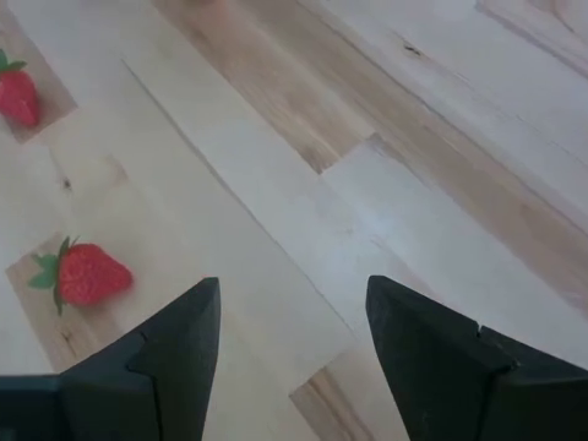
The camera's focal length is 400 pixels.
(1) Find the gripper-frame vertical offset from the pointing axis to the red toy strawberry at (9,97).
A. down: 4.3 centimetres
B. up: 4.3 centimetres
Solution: B.
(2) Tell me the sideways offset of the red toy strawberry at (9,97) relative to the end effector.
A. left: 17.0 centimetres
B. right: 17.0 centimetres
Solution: A.
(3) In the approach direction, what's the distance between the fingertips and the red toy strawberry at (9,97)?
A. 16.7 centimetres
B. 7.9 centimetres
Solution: A.
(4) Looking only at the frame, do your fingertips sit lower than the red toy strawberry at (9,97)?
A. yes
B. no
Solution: A.
